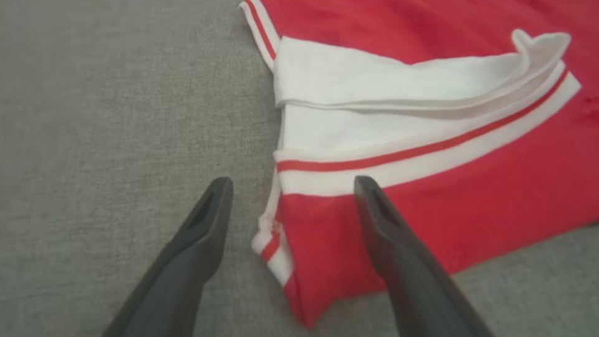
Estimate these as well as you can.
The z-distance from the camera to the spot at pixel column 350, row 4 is 201 millimeters.
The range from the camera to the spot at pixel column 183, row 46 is 171 millimeters.
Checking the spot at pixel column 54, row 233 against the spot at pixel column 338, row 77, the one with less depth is the spot at pixel column 54, row 233.
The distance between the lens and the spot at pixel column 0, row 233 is 103 millimeters.
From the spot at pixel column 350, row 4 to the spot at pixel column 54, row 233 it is 203 millimeters.
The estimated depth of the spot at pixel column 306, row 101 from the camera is 125 millimeters.
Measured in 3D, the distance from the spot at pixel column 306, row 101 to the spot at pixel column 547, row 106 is 116 millimeters.
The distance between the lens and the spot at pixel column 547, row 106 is 141 millimeters.
